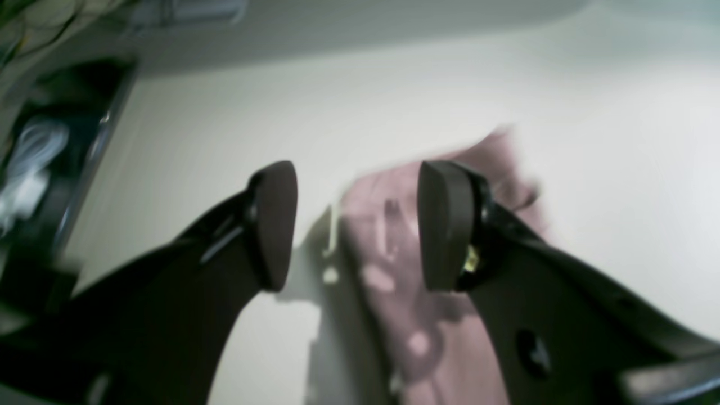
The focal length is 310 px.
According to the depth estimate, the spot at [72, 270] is 14.9 in from the camera.
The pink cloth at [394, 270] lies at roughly 11.1 in from the camera.
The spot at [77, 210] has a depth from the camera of 16.3 in.
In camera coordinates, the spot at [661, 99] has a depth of 11.5 in.
